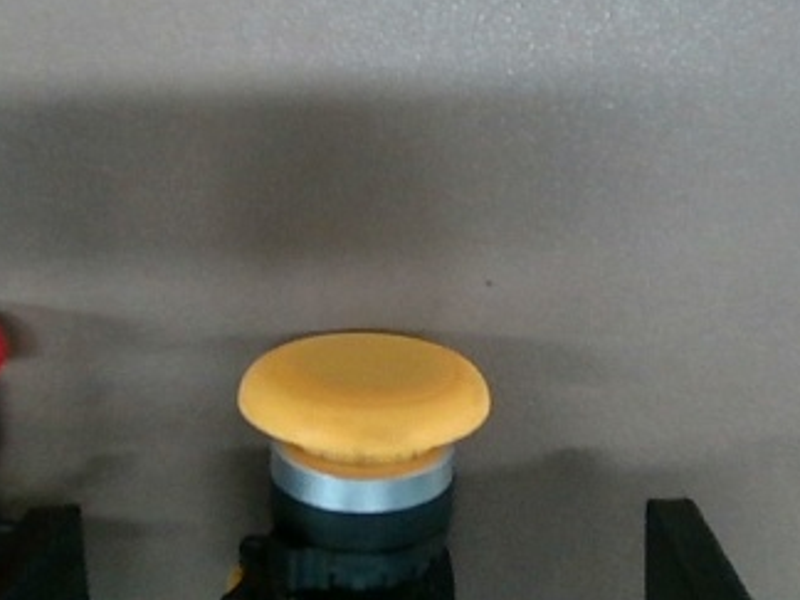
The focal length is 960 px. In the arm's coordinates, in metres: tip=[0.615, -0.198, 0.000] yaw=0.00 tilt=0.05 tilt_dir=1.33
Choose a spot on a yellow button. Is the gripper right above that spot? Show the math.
Yellow button: at (369, 401)
Spot straight below the gripper: (365, 519)
Offset right in the picture ≈ 0.002 m
Offset up in the picture ≈ 0.025 m
Picture right, in the arm's axes = (cos(yaw), sin(yaw)) = (cos(0.00), sin(0.00)) = (1.000, 0.000)
Picture up, in the arm's axes = (-sin(yaw), cos(yaw)) = (0.000, 1.000)
Move = offset right × picture right + offset up × picture up = 0.002 × (1.000, 0.000) + 0.025 × (0.000, 1.000) = (0.002, 0.025) m
Goal = tip + move = (0.615, -0.198) + (0.002, 0.025) = (0.617, -0.173) m
Distance to move = √(0.002² + 0.025²) = 0.025 m
Lined up (within 0.02 m)? 0.025 ≥ 0.02, so no
